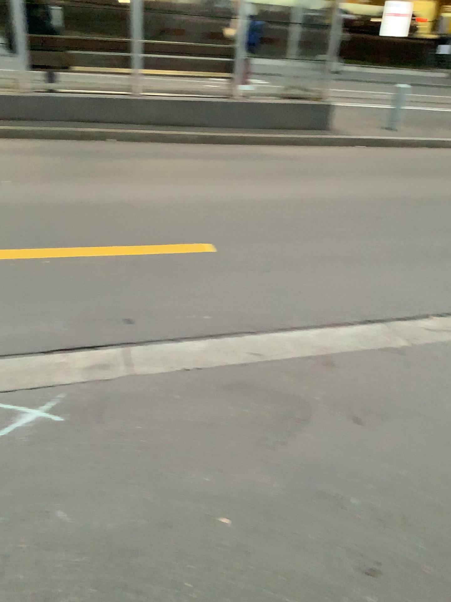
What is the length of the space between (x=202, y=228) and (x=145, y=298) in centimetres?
122

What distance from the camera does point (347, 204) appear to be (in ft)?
16.2

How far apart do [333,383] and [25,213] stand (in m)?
2.99

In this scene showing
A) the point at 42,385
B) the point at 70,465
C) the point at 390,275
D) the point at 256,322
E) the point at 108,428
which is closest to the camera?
the point at 70,465

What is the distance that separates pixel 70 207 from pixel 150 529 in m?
3.30

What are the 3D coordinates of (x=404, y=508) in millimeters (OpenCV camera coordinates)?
(602, 716, 1671)

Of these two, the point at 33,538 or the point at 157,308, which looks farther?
the point at 157,308

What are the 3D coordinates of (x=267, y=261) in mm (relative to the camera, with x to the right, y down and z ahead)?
(317, -245, 3652)

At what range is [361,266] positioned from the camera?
370cm

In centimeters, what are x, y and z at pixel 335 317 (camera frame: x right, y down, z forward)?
(67, 14, 297)

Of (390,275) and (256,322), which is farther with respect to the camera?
(390,275)

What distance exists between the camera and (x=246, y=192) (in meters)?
4.93

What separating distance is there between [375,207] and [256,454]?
369 cm

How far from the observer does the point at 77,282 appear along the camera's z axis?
3158 millimetres

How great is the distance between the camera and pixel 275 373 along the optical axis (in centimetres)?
232

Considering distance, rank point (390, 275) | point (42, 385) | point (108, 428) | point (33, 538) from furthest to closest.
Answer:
1. point (390, 275)
2. point (42, 385)
3. point (108, 428)
4. point (33, 538)

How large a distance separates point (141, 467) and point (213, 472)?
0.84ft

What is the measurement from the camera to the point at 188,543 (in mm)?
1491

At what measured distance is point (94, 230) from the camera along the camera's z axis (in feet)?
12.7

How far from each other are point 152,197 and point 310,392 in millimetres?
2937

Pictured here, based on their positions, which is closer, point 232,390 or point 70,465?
point 70,465

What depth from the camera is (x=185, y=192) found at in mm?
4801

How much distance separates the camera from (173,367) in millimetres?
2314
